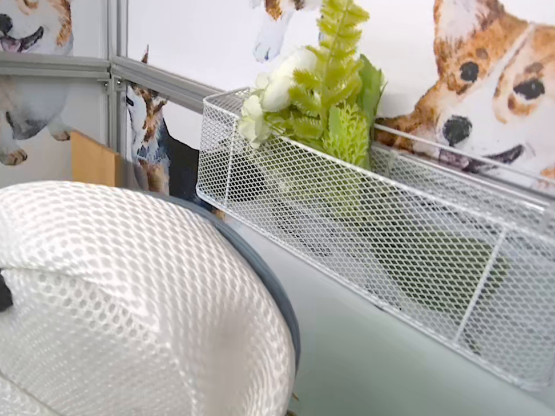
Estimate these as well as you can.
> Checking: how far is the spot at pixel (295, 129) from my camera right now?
Around 345 millimeters.
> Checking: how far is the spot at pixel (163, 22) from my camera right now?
Around 665 millimeters.
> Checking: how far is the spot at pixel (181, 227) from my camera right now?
Around 143 millimeters.
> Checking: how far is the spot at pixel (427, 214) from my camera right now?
Around 313 millimeters.
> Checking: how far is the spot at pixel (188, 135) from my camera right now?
Around 679 millimeters.
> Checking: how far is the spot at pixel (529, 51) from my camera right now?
Around 374 millimeters.
